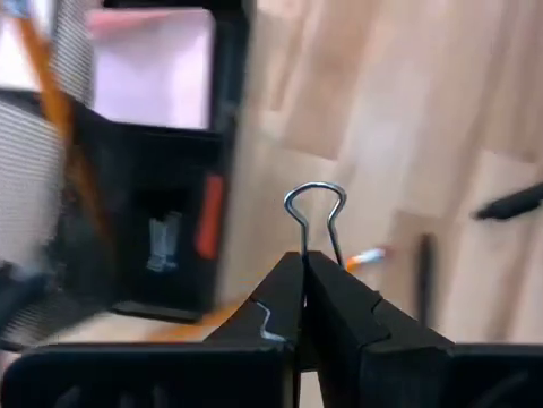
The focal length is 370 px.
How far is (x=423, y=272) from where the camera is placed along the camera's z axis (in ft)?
0.737

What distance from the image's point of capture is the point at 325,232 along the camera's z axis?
9.12 inches

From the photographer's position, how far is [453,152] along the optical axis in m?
0.229

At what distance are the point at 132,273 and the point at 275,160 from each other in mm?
115

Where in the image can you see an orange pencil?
(55, 96)

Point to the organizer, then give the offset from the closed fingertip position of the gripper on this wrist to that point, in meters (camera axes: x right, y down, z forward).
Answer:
(145,170), offset (-0.090, -0.041, 0.120)

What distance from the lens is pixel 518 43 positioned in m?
0.230

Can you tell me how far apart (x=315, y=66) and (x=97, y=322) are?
21.8 cm

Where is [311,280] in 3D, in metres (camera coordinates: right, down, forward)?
(0.010, 0.018, 0.087)

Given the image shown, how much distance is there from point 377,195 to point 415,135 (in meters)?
0.045

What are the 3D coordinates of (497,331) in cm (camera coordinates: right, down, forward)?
(13.9, 7.8, 22.1)

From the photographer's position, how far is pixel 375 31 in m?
0.237

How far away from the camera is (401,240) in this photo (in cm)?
22.8

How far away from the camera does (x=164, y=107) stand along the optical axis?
0.712 ft

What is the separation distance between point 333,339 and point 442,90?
21.0 cm

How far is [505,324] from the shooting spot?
0.221m
